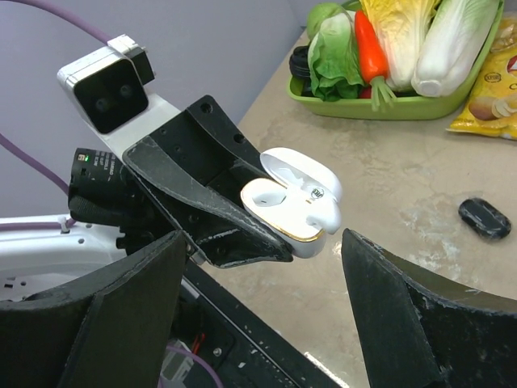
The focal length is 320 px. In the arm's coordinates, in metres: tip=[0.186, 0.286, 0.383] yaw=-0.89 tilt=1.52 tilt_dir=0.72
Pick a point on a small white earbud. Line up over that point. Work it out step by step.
Small white earbud: pixel (273, 197)
Going straight down, the gripper lands at: (281, 252)
Error right in the picture ~ 0.001 m
Error up in the picture ~ 0.027 m
Picture right, in the arm's axes = (cos(yaw), sin(yaw)) = (cos(-0.89), sin(-0.89)) = (0.629, -0.777)
Picture up, in the arm's axes = (-sin(yaw), cos(yaw)) = (0.777, 0.629)
Move = error right * picture right + error up * picture up = 0.001 * (0.629, -0.777) + 0.027 * (0.777, 0.629) = (0.022, 0.016) m
New position = tip + move = (0.186, 0.286) + (0.022, 0.016) = (0.208, 0.302) m
Distance to move = sqrt(0.022**2 + 0.016**2) = 0.027 m
Lined up before moving (within 0.02 m)? 0.027 >= 0.02, so no
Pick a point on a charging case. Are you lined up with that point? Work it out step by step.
Charging case: pixel (304, 181)
Going straight down, the gripper lands at: (281, 252)
Error right in the picture ~ 0.019 m
Error up in the picture ~ 0.033 m
Picture right, in the arm's axes = (cos(yaw), sin(yaw)) = (cos(-0.89), sin(-0.89)) = (0.629, -0.777)
Picture up, in the arm's axes = (-sin(yaw), cos(yaw)) = (0.777, 0.629)
Move = error right * picture right + error up * picture up = 0.019 * (0.629, -0.777) + 0.033 * (0.777, 0.629) = (0.038, 0.006) m
New position = tip + move = (0.186, 0.286) + (0.038, 0.006) = (0.224, 0.292) m
Distance to move = sqrt(0.038**2 + 0.006**2) = 0.038 m
Lined up (within 0.02 m)? 0.038 >= 0.02, so no
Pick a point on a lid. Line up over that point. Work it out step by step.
Lid: pixel (287, 166)
Going straight down, the gripper lands at: (281, 252)
Error right in the picture ~ 0.014 m
Error up in the picture ~ 0.038 m
Picture right, in the arm's axes = (cos(yaw), sin(yaw)) = (cos(-0.89), sin(-0.89)) = (0.629, -0.777)
Picture up, in the arm's axes = (-sin(yaw), cos(yaw)) = (0.777, 0.629)
Move = error right * picture right + error up * picture up = 0.014 * (0.629, -0.777) + 0.038 * (0.777, 0.629) = (0.038, 0.013) m
New position = tip + move = (0.186, 0.286) + (0.038, 0.013) = (0.224, 0.299) m
Distance to move = sqrt(0.038**2 + 0.013**2) = 0.040 m
Lined up before moving (within 0.02 m)? 0.040 >= 0.02, so no
